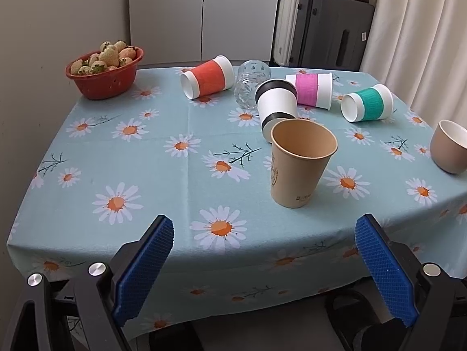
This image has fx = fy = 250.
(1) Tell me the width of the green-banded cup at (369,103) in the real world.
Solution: 6.3 centimeters.
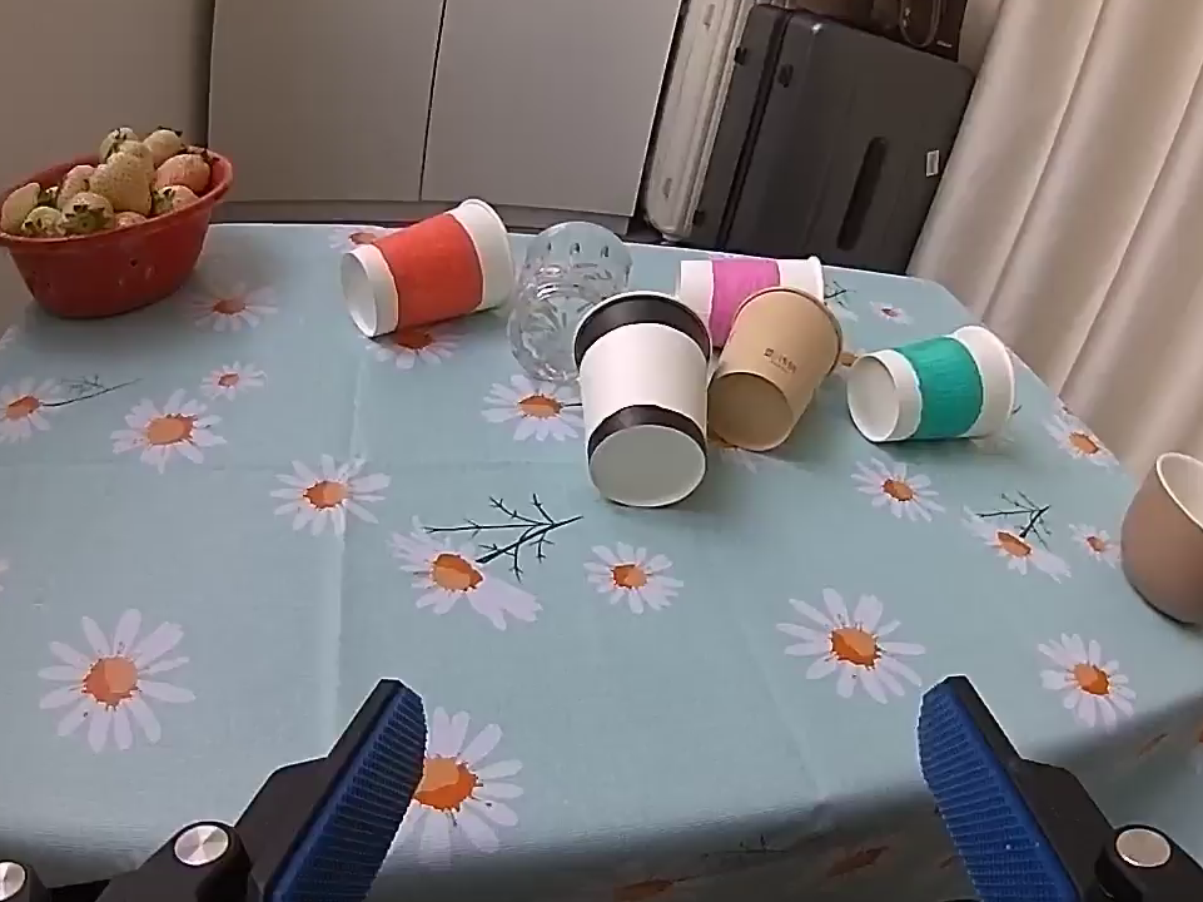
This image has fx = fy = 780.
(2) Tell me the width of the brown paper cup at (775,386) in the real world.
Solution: 5.8 centimeters.
